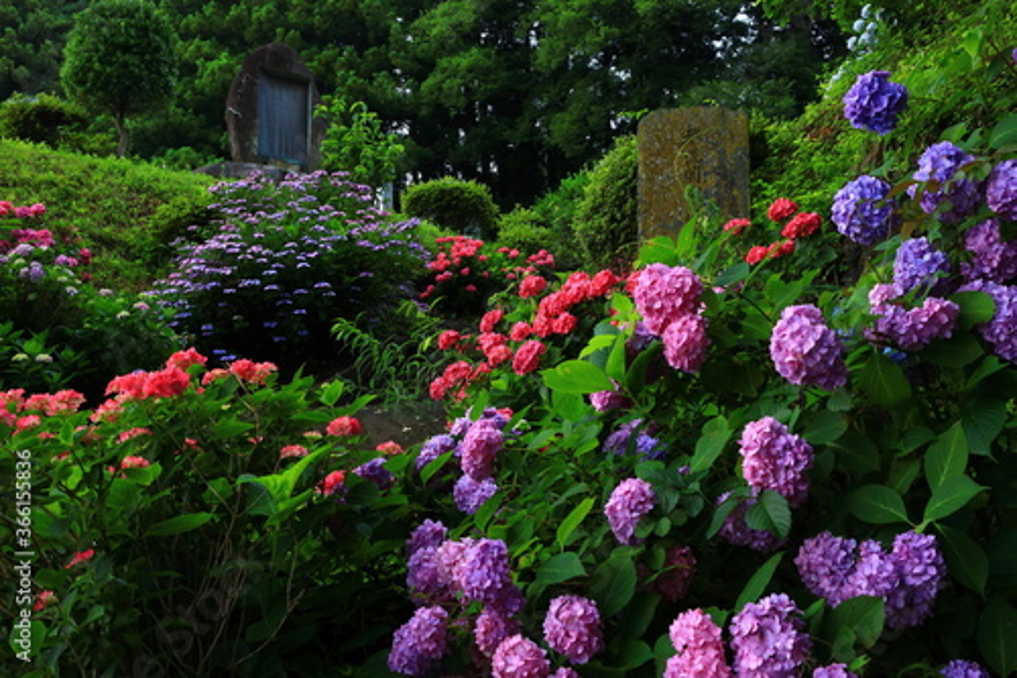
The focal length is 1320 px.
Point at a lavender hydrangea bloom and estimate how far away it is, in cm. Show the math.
Pixel: (914, 579)
Edges: (904, 628), (922, 534)
Apparent size = √((922 − 904)² + (628 − 534)²) = 96 px
Physical size ≈ 18.4 cm
Distance from the camera = focal length × physical size ÷ apparent size = 1320 × 18.4 ÷ 96 = 253.0 cm
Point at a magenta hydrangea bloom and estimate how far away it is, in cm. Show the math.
Pixel: (775, 461)
Edges: (751, 422), (804, 501)
Apparent size = √((804 − 751)² + (501 − 422)²) = 95 px
Physical size ≈ 18.8 cm
Distance from the camera = focal length × physical size ÷ apparent size = 1320 × 18.8 ÷ 95 = 261.2 cm
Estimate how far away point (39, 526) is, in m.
2.853
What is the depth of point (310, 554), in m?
3.167
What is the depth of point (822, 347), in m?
2.609
